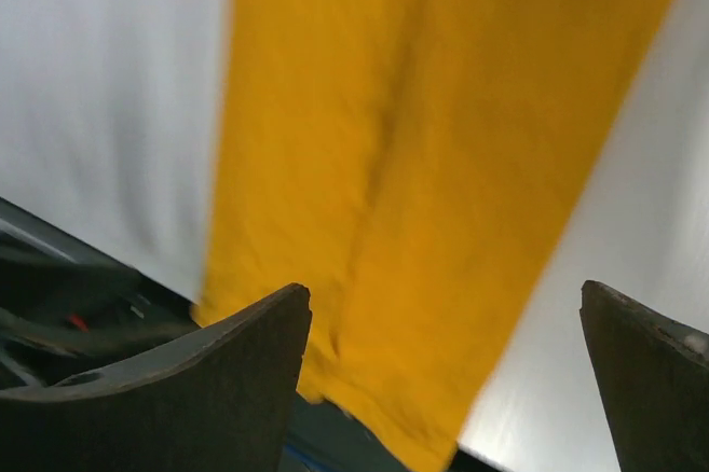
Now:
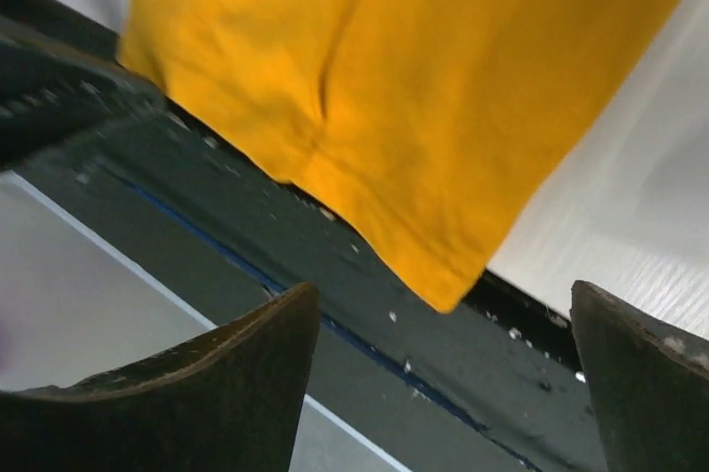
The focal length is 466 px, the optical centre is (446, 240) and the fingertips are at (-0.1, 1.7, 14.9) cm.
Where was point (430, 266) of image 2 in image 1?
[417, 450]
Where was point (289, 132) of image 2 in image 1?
[315, 367]
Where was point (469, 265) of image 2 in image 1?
[442, 447]
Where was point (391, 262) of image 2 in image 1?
[391, 449]
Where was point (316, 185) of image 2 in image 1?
[336, 399]
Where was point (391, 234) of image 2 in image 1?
[389, 429]
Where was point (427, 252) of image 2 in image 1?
[414, 441]
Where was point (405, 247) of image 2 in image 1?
[399, 438]
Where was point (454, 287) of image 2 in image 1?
[434, 463]
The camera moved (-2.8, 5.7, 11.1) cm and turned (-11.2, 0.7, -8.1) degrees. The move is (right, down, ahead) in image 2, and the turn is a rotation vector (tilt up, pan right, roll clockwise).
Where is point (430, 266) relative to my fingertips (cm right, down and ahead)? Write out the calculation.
Match in image 1: (417, 450)
Lens distortion: small
Without the rotation = (417, 450) rotated by (11.2, -0.7, 8.1) degrees = (392, 343)
Parallax in y = 343 − 266 = 77 px
Pixels from centre = 343 − 240 = 103 px
Depth = (focal length × move down − pixels from centre × move ahead) / parallax = (466 × 5.7 − 103 × 11.1) / 77 = (2656.2 − 1143.3) / 77 = 1512.9 / 77 = 19.6 cm
Right of the camera = (x − centre x) × depth / focal length = (430 − 446) × 19.6 / 466 = -0.7 cm
Down from the camera = (y − centre y) × depth / focal length = (266 − 240) × 19.6 / 466 = 1.1 cm
From the fingertips = (right, down, depth) − fingertips = (-0.7, 1.1, 19.6) − (-0.1, 1.7, 14.9) = (-0.6, -0.6, 4.7) cm
Between the fingers? no
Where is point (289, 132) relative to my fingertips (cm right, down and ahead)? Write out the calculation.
Match in image 1: (315, 367)
Lens distortion: small
Without the rotation = (315, 367) rotated by (11.2, -0.7, 8.1) degrees = (303, 254)
Parallax in y = 254 − 132 = 122 px
Pixels from centre = 254 − 240 = 14 px
Depth = (focal length × move down − pixels from centre × move ahead) / parallax = (466 × 5.7 − 14 × 11.1) / 122 = (2656.2 − 155.4) / 122 = 2500.8 / 122 = 20.5 cm
Right of the camera = (x − centre x) × depth / focal length = (289 − 446) × 20.5 / 466 = -6.9 cm
Down from the camera = (y − centre y) × depth / focal length = (132 − 240) × 20.5 / 466 = -4.8 cm
From the fingertips = (right, down, depth) − fingertips = (-6.9, -4.8, 20.5) − (-0.1, 1.7, 14.9) = (-6.8, -6.5, 5.6) cm
Between the fingers? no
